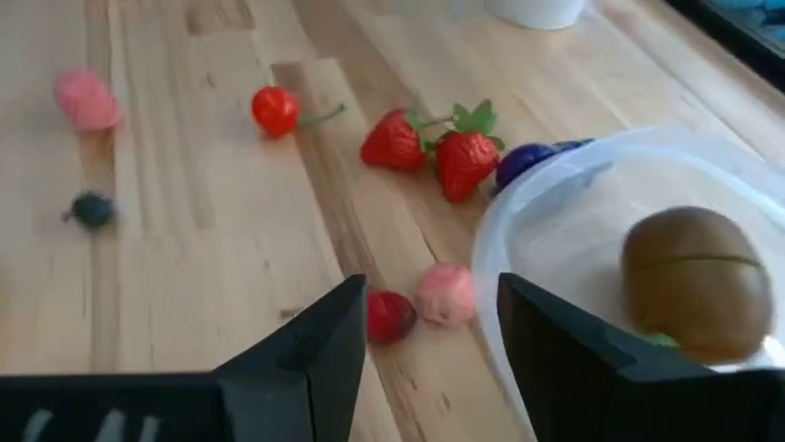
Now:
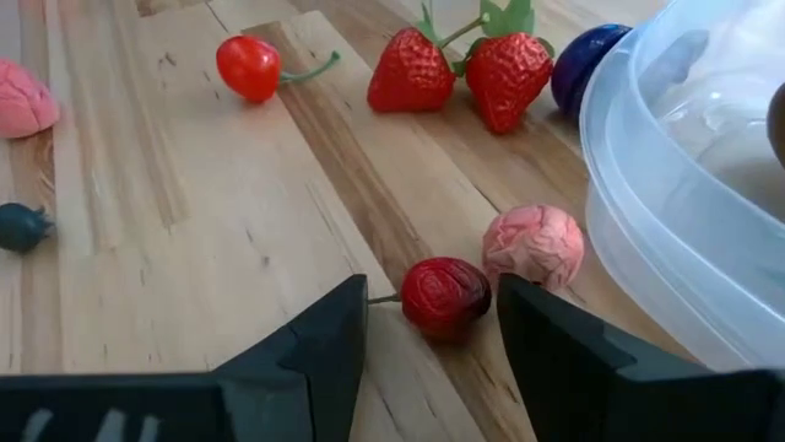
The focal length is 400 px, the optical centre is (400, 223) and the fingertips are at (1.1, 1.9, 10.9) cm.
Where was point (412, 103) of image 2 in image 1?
[392, 164]
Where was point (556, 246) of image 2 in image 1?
[457, 296]
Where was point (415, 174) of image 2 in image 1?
[383, 220]
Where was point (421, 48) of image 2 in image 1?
[404, 130]
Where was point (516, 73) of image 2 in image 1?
[470, 163]
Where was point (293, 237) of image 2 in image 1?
[289, 253]
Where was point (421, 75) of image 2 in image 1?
[400, 149]
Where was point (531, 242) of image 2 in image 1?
[444, 291]
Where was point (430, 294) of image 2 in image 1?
[378, 313]
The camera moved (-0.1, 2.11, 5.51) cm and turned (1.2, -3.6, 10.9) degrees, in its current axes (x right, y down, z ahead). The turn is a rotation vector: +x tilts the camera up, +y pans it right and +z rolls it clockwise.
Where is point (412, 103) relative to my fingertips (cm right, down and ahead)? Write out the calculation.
Match in image 1: (392, 164)
Lens distortion: small
Corrected for the turn = (392, 164) rotated by (-1.2, 3.6, -10.9) degrees = (407, 173)
Shift in y = 173 − 103 = 70 px
Pixels from centre = 173 − 223 = -50 px
Depth = (focal length × move down − pixels from centre × move ahead) ÷ shift = (400 × 2.11 − (-50) × 5.51) ÷ 70 = (844 − (-275.5)) ÷ 70 = 1119.5 ÷ 70 = 16.0 cm
Right of the camera = (x − centre x) × depth ÷ focal length = (412 − 400) × 16.0 ÷ 400 = 0.5 cm
Down from the camera = (y − centre y) × depth ÷ focal length = (103 − 223) × 16.0 ÷ 400 = -4.8 cm
Offset = (right, down, depth) − fingertips = (0.5, -4.8, 16.0) − (1.1, 1.9, 10.9) = (-0.6, -6.7, 5.1) cm
If I closed now, would that point be between the fingertips? no
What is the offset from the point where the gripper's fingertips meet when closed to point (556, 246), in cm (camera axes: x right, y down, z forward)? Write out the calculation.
Match in image 1: (457, 296)
Lens distortion: small
Corrected for the turn = (457, 296) rotated by (-1.2, 3.6, -10.9) degrees = (497, 291)
Shift in x = 497 − 556 = -59 px
Pixels from centre = 497 − 400 = 97 px
Depth = (focal length × move right − pixels from centre × move ahead) ÷ shift = (400 × (-0.1) − 97 × 5.51) ÷ (-59) = (-40 − 534.47) ÷ (-59) = -574.47 ÷ (-59) = 9.7 cm
Right of the camera = (x − centre x) × depth ÷ focal length = (556 − 400) × 9.7 ÷ 400 = 3.8 cm
Down from the camera = (y − centre y) × depth ÷ focal length = (246 − 223) × 9.7 ÷ 400 = 0.6 cm
Offset = (right, down, depth) − fingertips = (3.8, 0.6, 9.7) − (1.1, 1.9, 10.9) = (2.7, -1.3, -1.2) cm
If I closed now, would that point be between the fingertips? maybe
